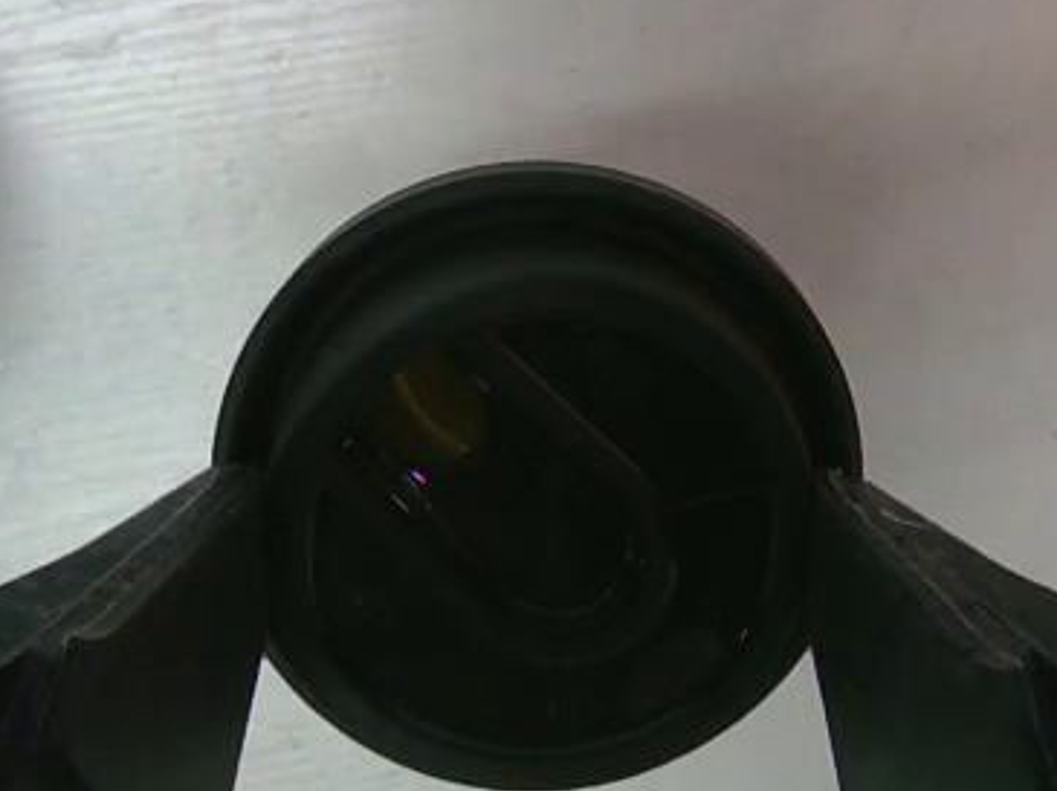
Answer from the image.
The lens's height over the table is 24.0 centimeters.
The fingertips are 10.0 centimeters off the table.
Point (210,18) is 0.0 centimeters above the table.
